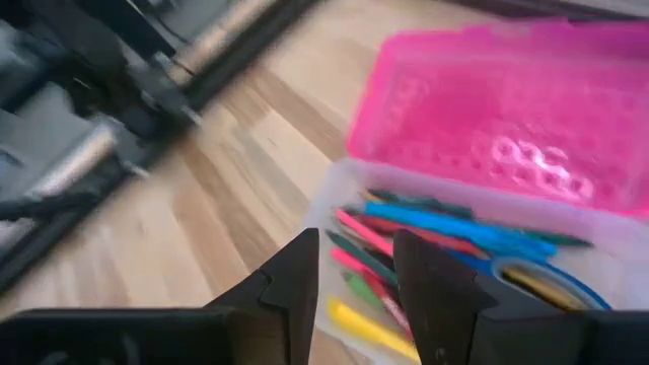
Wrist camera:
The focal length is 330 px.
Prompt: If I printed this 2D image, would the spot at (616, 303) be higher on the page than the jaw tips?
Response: no

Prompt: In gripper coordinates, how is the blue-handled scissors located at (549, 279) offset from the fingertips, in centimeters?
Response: 12.6 centimeters to the right, 6.8 centimeters down, 7.0 centimeters forward

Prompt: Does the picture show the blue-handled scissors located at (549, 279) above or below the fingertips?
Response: below

